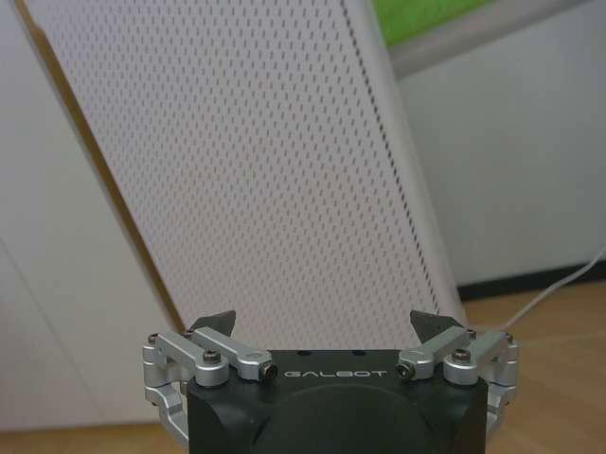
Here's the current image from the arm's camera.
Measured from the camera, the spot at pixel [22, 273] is 0.839 metres away.
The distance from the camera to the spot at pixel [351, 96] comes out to 0.534 metres.
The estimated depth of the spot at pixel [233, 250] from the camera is 0.693 metres.
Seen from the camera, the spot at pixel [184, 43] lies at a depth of 0.580 metres.
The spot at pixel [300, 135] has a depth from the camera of 0.577 metres.
